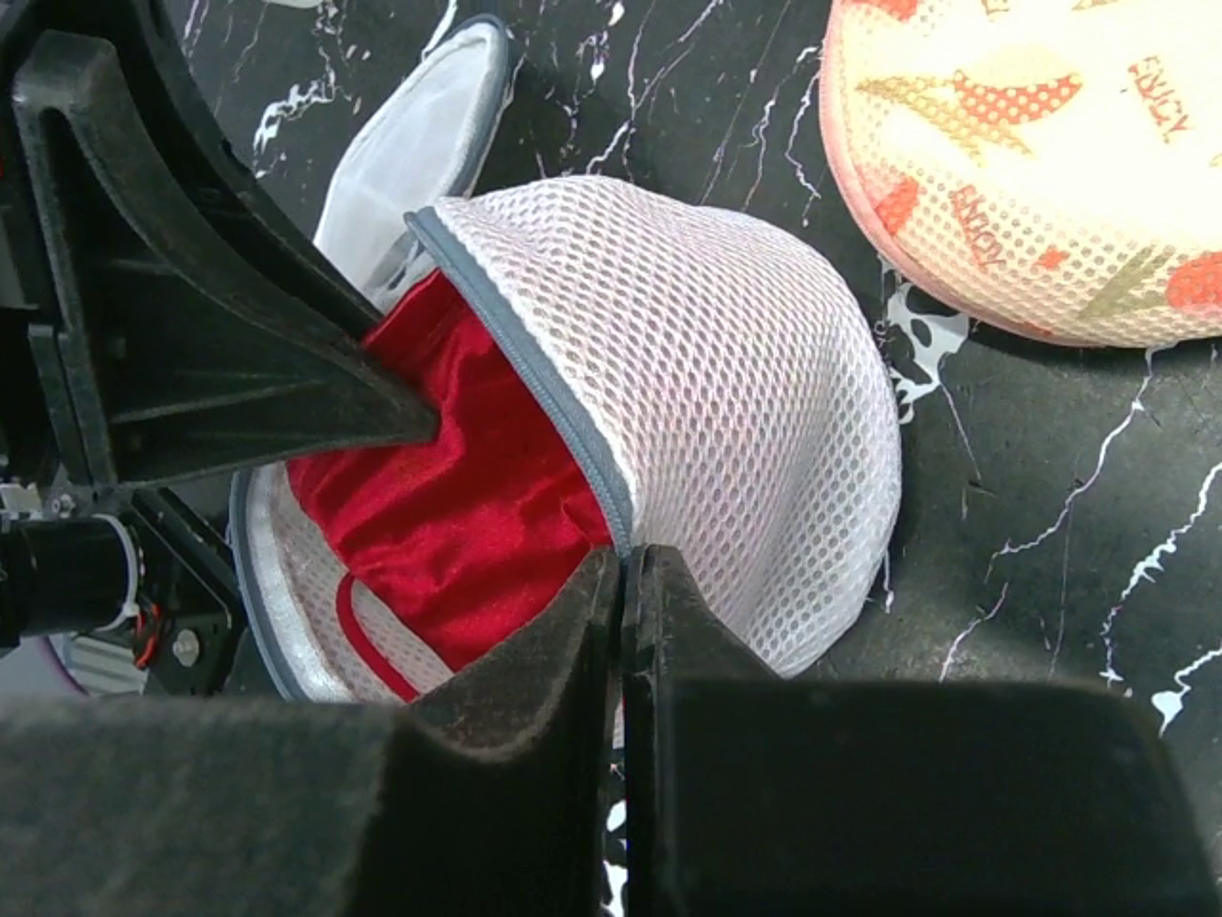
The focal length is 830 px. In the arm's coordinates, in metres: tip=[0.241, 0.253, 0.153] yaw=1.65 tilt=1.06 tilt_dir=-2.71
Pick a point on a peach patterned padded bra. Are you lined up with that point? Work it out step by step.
Peach patterned padded bra: at (1161, 172)
Spot straight below the gripper: (726, 557)
Gap right in the image: about 0.088 m
Gap up in the image: about 0.085 m
Image right, in the arm's axes = (cos(yaw), sin(yaw)) = (cos(1.65), sin(1.65)) = (-0.079, 0.997)
Image up, in the arm's axes = (-sin(yaw), cos(yaw)) = (-0.997, -0.079)
Move = gap right * image right + gap up * image up = 0.088 * (-0.079, 0.997) + 0.085 * (-0.997, -0.079) = (-0.092, 0.081) m
Target = tip + move = (0.241, 0.253) + (-0.092, 0.081) = (0.149, 0.334) m
Length of the move = sqrt((-0.092)^2 + 0.081^2) = 0.123 m
Lined up (within 0.02 m)? 0.123 >= 0.02, so no
